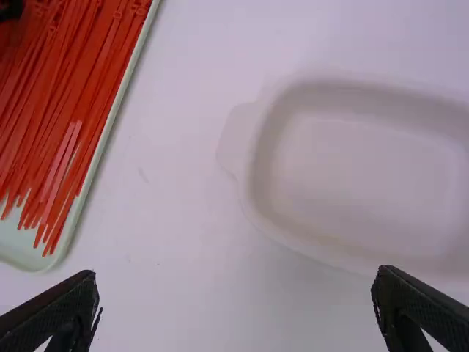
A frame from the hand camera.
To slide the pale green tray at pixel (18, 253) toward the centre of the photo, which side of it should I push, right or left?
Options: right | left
left
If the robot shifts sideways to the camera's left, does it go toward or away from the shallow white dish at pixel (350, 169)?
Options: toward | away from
away from
